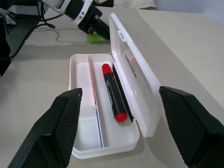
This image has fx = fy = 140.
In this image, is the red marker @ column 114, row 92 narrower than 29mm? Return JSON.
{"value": true}

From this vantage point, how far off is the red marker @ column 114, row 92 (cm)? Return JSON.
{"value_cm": 22.0}

